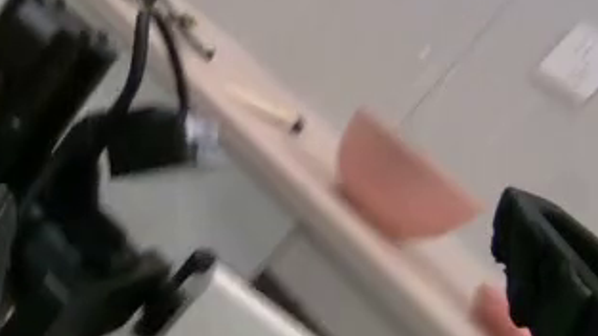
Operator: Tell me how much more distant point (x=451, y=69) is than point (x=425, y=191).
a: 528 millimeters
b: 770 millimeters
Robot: a
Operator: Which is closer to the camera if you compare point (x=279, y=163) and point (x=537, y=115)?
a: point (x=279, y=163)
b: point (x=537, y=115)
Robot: a
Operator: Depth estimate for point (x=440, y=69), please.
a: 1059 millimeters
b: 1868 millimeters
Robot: a
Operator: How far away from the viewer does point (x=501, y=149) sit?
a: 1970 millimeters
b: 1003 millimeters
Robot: b
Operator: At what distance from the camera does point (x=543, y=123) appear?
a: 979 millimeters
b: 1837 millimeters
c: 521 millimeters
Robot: a
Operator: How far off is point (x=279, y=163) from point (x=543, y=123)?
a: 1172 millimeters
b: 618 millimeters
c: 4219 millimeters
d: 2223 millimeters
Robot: b
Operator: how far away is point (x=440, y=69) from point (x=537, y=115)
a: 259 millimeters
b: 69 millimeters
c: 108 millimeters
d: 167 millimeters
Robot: d
